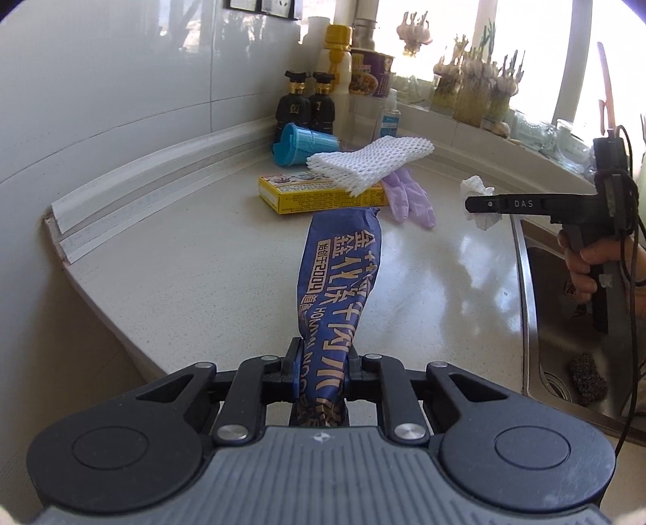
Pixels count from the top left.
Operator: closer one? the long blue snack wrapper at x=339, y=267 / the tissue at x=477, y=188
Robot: the long blue snack wrapper
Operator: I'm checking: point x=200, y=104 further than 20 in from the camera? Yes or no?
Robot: no
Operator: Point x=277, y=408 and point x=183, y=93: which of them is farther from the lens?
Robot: point x=183, y=93
